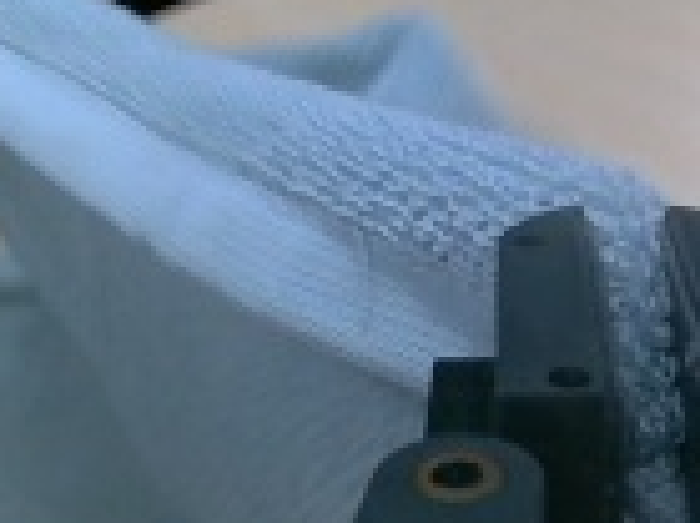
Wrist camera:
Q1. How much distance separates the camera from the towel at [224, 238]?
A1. The camera sees the towel at [224, 238] at a depth of 140 mm.

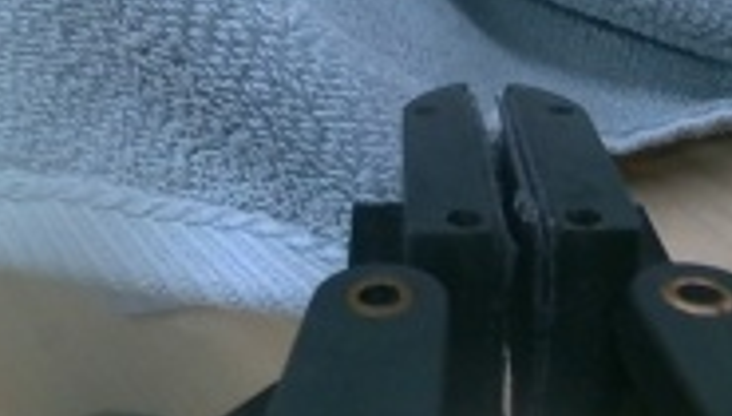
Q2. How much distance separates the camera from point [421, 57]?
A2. The camera sees point [421, 57] at a depth of 202 mm.

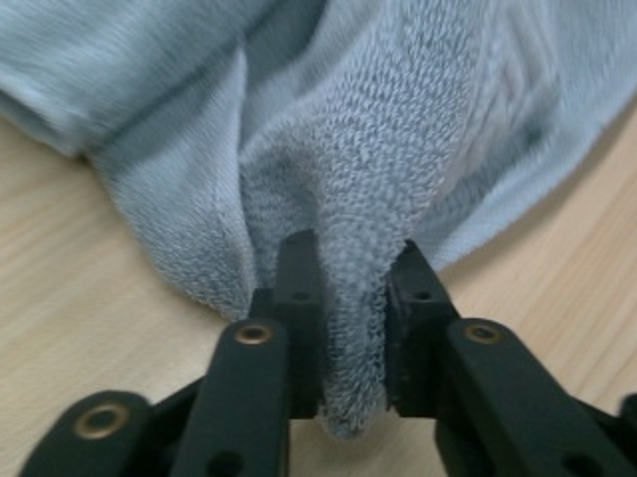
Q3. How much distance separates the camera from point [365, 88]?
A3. The camera sees point [365, 88] at a depth of 91 mm.

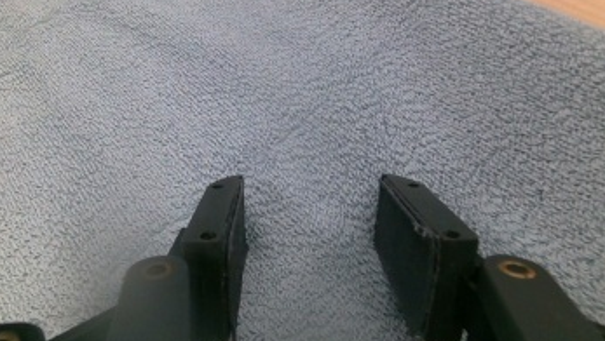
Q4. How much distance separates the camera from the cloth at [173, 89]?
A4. The camera sees the cloth at [173, 89] at a depth of 152 mm.

